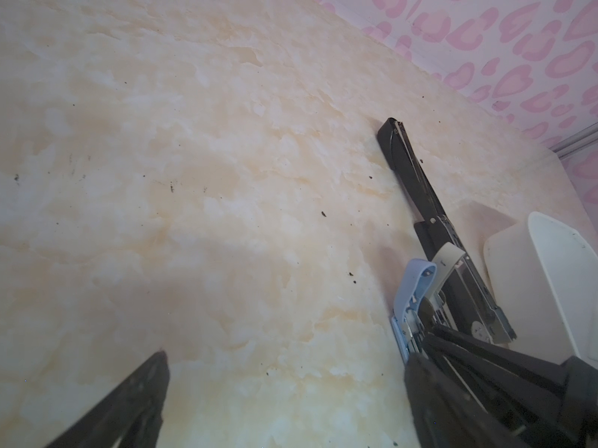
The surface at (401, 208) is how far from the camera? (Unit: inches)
Estimated at 13.0 in.
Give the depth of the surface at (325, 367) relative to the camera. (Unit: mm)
I'd estimate 206 mm.
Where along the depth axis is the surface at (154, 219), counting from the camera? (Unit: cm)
I'd estimate 18.7 cm.
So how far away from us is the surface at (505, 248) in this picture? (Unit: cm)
It's 33.8 cm away.
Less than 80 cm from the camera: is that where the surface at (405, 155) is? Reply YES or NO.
YES
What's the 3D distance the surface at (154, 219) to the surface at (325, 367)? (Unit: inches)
Straight line: 6.9 in.
